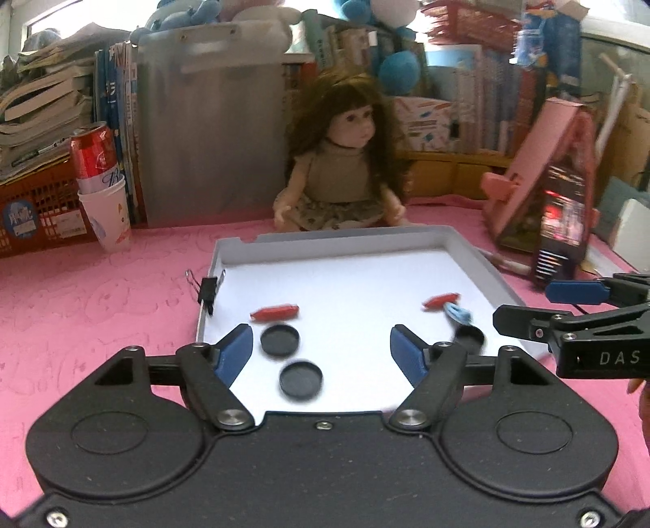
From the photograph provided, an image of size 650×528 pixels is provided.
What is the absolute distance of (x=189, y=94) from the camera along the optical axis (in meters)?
0.372

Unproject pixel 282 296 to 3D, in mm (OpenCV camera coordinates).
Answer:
(-43, 41, 308)

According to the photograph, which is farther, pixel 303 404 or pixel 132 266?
pixel 132 266

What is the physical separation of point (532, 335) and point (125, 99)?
527 millimetres

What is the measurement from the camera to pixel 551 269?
319mm

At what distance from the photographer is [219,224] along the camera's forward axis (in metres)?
0.436

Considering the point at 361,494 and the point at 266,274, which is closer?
the point at 361,494

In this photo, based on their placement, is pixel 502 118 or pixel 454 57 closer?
pixel 454 57

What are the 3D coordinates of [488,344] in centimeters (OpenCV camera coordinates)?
(16.1, 8.7, 25.8)

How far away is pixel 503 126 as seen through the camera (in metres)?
0.545

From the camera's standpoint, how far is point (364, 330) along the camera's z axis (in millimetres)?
274

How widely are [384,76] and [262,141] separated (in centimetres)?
23.3

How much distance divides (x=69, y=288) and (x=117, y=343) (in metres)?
0.152

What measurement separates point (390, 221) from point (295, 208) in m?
0.134

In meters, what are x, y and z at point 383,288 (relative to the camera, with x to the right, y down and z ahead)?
(0.064, 0.035, 0.326)

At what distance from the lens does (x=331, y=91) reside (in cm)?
32.7

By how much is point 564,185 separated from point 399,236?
252mm

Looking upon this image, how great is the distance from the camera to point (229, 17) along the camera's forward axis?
38.9 centimetres

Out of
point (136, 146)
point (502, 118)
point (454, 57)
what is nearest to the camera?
point (136, 146)

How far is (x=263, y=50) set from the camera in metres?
0.372

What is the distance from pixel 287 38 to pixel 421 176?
33.3 centimetres

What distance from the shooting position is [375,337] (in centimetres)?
26.7

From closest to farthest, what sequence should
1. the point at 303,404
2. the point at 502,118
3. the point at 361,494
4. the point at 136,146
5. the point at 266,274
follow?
1. the point at 361,494
2. the point at 303,404
3. the point at 266,274
4. the point at 136,146
5. the point at 502,118
